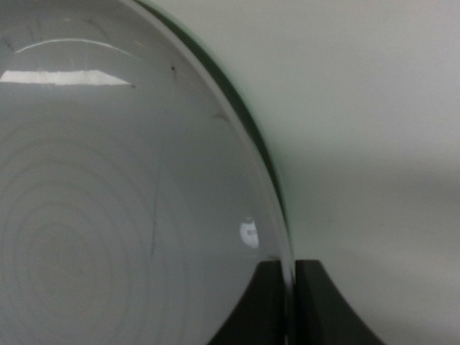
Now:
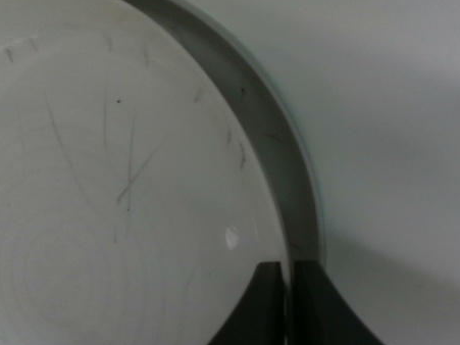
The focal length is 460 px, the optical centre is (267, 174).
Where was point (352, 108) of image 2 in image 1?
[257, 58]
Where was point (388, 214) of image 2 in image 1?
[325, 155]
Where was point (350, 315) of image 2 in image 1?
on the gripper
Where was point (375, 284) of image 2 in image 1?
[336, 234]
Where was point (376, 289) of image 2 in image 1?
[338, 240]
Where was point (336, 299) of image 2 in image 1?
on the gripper
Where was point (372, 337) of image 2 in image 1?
on the gripper
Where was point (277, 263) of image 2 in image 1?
on the gripper
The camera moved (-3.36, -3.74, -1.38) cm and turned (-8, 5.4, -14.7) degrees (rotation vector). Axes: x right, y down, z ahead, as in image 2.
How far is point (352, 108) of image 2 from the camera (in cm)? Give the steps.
Match in image 1: (257, 58)
Lens distortion: small
With the camera's turn undone = (257, 58) rotated by (8, -5.4, 14.7) degrees = (252, -18)
Shift in y = -18 − 108 = -126 px
Pixels from centre = -18 − 174 = -192 px
Depth = (focal length × move down − pixels from centre × move ahead) / shift = (460 × (-3.74) − (-192) × (-1.38)) / (-126) = (-1720.4 − 264.96) / (-126) = -1985.36 / (-126) = 15.8 cm
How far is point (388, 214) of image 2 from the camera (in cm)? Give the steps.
Match in image 1: (325, 155)
Lens distortion: small
With the camera's turn undone = (325, 155) rotated by (8, -5.4, 14.7) degrees = (293, 101)
Shift in y = 101 − 214 = -113 px
Pixels from centre = 101 − 174 = -73 px
Depth = (focal length × move down − pixels from centre × move ahead) / shift = (460 × (-3.74) − (-73) × (-1.38)) / (-113) = (-1720.4 − 100.74) / (-113) = -1821.14 / (-113) = 16.1 cm
